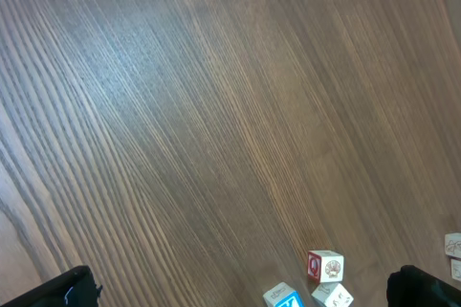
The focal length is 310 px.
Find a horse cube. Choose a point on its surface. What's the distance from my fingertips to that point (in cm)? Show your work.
Where the fingertips would meet: at (243, 282), depth ≈ 9.5 cm
Horse cube: at (326, 262), depth ≈ 35.0 cm
Ahead = object depth − fingertip depth = 35.0 − 9.5 = 25.5 cm
Right of the fingertips ≈ 9.1 cm
Down from the fingertips ≈ 6.8 cm
Straight-line distance = √(ahead² + right² + down²) = √(25.5² + 9.1² + 6.8²) = 27.9 cm
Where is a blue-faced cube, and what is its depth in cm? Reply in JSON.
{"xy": [281, 297], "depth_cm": 33.5}
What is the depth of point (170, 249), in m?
0.320
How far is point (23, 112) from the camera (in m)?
0.277
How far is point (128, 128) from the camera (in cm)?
30.7
